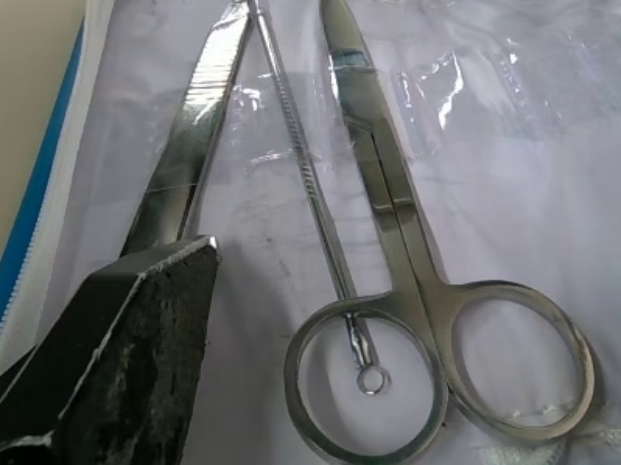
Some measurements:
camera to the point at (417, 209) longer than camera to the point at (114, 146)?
no
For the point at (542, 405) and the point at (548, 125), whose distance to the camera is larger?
the point at (548, 125)
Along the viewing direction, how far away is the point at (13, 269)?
11.8 cm
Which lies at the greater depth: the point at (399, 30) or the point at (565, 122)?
the point at (399, 30)
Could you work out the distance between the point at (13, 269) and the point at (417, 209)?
7.5 cm
